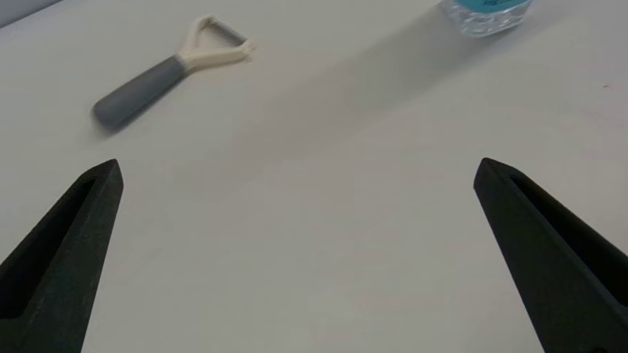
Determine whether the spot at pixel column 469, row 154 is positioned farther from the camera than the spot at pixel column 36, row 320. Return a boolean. true
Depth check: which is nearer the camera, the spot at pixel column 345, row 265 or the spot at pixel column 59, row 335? spot at pixel column 59, row 335
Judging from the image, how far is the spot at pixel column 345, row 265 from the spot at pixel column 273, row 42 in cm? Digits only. 21.3
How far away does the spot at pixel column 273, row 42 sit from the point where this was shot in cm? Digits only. 39.8
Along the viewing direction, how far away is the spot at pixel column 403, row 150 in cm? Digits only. 32.9
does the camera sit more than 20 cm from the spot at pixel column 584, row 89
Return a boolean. true
